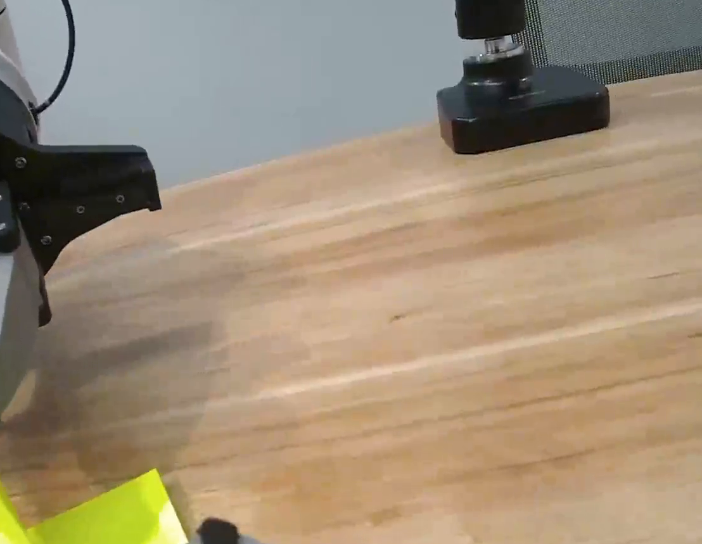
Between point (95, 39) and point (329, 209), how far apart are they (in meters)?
1.489

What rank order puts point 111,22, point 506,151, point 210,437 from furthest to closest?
1. point 111,22
2. point 506,151
3. point 210,437

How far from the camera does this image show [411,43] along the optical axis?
164.8cm

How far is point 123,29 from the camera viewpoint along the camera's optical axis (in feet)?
5.170

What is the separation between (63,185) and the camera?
0.711 feet

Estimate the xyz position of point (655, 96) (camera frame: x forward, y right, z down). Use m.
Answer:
(0.446, 0.208, -0.121)

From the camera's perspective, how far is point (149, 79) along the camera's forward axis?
1.628 meters

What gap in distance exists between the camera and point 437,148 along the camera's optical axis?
42.9 cm

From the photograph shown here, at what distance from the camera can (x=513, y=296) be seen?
241 mm

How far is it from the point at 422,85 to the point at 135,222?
1385 mm

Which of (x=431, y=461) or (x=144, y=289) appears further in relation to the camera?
(x=144, y=289)

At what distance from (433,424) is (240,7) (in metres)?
1.600

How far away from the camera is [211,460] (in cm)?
18.4

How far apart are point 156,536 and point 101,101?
5.559 feet

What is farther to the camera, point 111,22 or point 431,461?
point 111,22

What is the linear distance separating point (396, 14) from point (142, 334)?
1519mm

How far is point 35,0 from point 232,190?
145.2 centimetres

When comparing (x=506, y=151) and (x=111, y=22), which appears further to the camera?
(x=111, y=22)

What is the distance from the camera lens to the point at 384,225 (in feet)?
1.078

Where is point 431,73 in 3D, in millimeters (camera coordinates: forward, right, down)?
(1684, 210, -513)

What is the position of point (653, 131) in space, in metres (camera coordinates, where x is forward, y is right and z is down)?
(0.381, 0.177, -0.083)

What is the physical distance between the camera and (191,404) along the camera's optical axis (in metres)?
0.213

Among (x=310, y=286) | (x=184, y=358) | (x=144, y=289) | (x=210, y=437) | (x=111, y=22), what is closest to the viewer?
(x=210, y=437)
